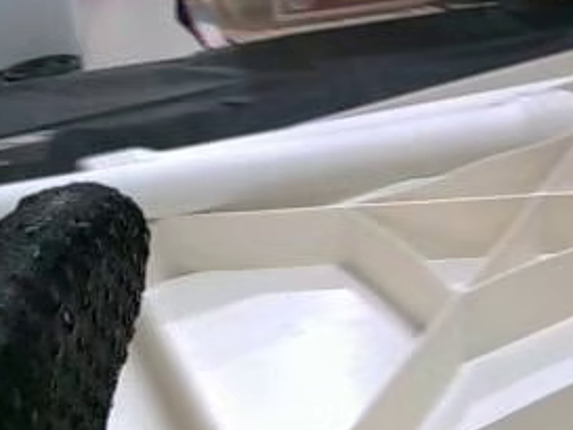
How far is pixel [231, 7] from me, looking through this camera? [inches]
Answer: 35.5 in or so.
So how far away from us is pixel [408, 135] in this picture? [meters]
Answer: Approximately 0.425 m.
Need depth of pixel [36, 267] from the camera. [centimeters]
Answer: Estimated at 7.9 cm.
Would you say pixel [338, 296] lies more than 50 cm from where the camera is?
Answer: no
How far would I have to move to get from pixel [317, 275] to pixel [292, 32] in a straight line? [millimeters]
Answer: I'd say 546 mm.
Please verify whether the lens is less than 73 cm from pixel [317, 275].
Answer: yes
